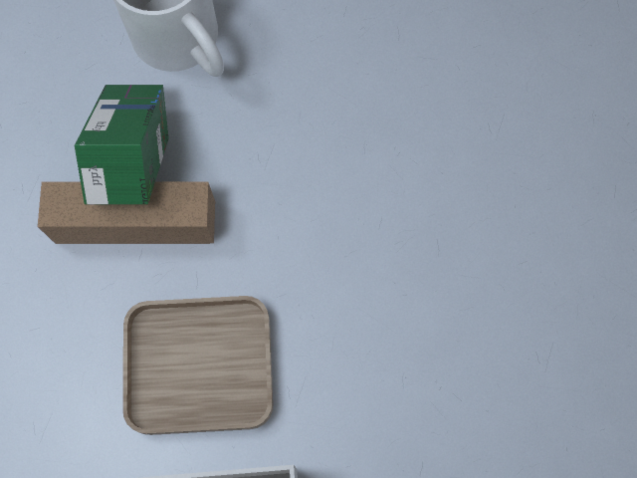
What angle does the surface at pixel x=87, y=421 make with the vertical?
Roughly 90°
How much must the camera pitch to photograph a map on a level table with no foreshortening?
Roughly 16°
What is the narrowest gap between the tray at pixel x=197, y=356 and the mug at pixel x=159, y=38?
Roughly 16 centimeters
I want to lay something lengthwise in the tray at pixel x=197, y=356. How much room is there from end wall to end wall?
Roughly 10 centimeters
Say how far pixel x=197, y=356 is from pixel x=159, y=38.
Roughly 23 centimeters
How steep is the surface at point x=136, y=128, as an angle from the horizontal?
Roughly 41°
